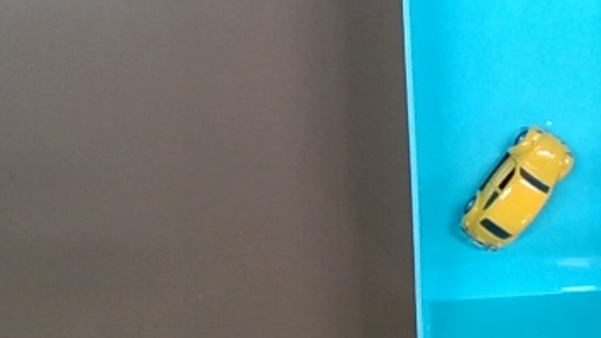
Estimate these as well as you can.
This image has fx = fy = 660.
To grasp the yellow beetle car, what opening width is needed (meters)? The yellow beetle car: about 0.046 m.
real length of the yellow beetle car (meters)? close to 0.109 m
